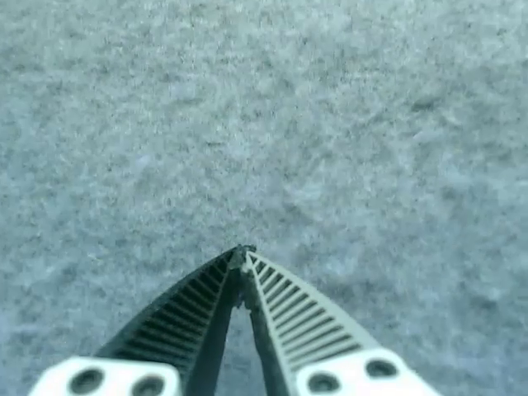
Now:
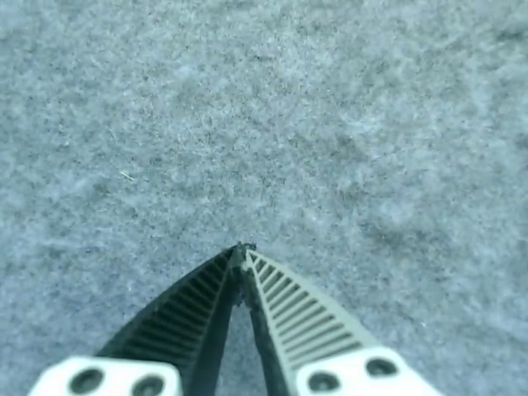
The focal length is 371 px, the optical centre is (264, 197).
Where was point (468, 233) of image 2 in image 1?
[411, 280]
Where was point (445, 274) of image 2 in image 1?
[396, 320]
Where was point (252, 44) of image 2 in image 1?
[206, 134]
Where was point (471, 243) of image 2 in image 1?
[416, 289]
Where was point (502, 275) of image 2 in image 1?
[447, 316]
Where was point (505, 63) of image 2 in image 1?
[421, 129]
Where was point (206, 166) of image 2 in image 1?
[172, 242]
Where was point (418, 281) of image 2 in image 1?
[373, 329]
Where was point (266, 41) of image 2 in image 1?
[217, 131]
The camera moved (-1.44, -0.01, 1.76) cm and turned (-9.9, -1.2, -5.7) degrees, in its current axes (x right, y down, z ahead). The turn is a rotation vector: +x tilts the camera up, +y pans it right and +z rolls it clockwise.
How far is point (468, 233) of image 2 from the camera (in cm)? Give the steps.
Match in image 1: (411, 280)
Lens distortion: small
Without the rotation = (411, 280) rotated by (9.9, 1.2, 5.7) degrees = (410, 229)
Shift in x = 410 - 468 = -58 px
Pixels from centre = 410 - 264 = 146 px
Depth = (focal length × move right - pixels from centre × move ahead) / shift = (371 × (-1.44) - 146 × 1.76) / (-58) = (-534.24 - 256.96) / (-58) = -791.2 / (-58) = 13.6 cm
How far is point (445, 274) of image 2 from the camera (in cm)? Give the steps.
Match in image 1: (396, 320)
Lens distortion: small
Without the rotation = (396, 320) rotated by (9.9, 1.2, 5.7) degrees = (390, 265)
Shift in x = 390 - 445 = -55 px
Pixels from centre = 390 - 264 = 126 px
Depth = (focal length × move right - pixels from centre × move ahead) / shift = (371 × (-1.44) - 126 × 1.76) / (-55) = (-534.24 - 221.76) / (-55) = -756 / (-55) = 13.7 cm
